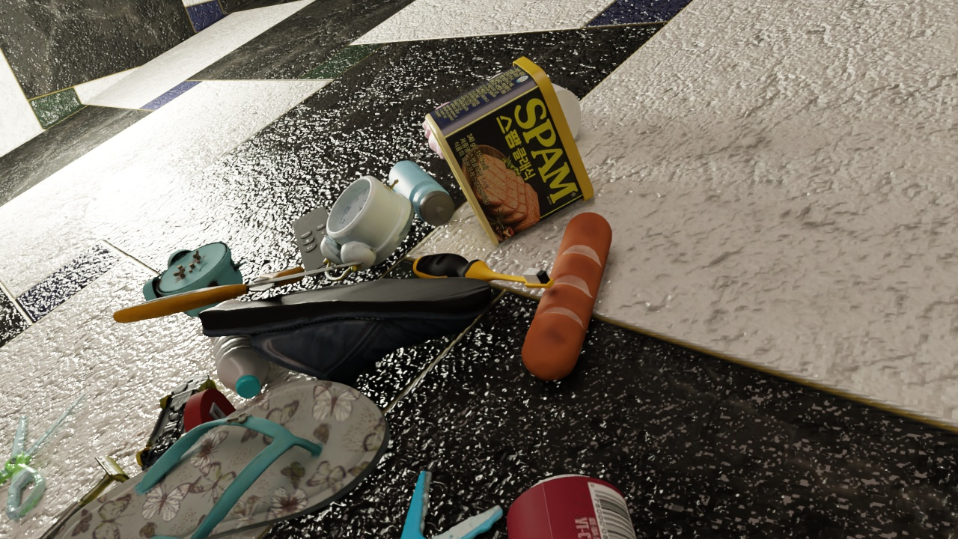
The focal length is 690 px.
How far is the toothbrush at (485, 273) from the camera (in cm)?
56.8
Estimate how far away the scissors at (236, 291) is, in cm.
64.0
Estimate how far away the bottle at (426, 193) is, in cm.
74.0
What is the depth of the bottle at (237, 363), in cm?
63.0
